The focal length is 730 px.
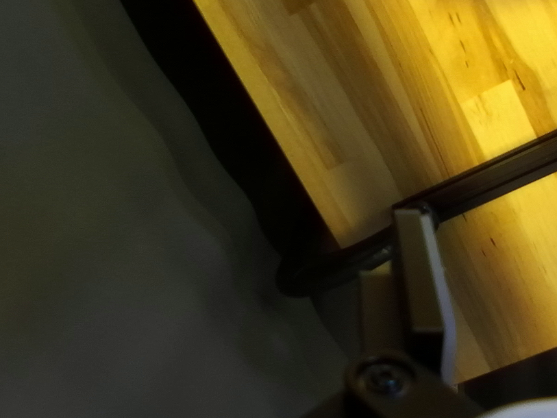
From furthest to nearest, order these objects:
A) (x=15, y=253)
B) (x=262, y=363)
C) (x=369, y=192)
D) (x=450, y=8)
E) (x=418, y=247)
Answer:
1. (x=262, y=363)
2. (x=369, y=192)
3. (x=450, y=8)
4. (x=15, y=253)
5. (x=418, y=247)

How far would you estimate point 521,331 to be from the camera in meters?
0.52

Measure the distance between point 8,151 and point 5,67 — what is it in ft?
0.20

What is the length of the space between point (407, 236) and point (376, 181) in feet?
1.22

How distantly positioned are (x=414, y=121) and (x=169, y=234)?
19.1 centimetres

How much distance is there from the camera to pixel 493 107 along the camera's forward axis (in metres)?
0.47

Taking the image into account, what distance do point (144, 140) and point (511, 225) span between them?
274mm

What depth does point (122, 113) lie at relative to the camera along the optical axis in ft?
1.79

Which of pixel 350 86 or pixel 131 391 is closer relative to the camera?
pixel 131 391

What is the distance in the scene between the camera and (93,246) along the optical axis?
1.473 feet

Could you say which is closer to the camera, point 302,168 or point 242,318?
point 302,168

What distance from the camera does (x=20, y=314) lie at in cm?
37.6

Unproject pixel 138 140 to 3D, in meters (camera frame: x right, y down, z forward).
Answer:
(-0.102, -0.049, 0.545)

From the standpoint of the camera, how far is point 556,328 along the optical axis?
0.51m

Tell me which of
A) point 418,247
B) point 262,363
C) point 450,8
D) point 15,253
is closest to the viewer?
point 418,247

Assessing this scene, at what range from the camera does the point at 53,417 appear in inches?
14.33

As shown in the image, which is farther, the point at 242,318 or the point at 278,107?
the point at 242,318

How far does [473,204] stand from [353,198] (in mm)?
82

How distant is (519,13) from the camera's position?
17.37 inches

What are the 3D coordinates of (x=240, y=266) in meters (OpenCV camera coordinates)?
(-0.031, 0.047, 0.595)

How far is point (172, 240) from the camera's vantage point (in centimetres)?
52.8

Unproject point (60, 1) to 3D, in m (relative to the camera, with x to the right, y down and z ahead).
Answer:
(-0.153, -0.146, 0.537)

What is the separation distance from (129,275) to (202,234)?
0.11 metres
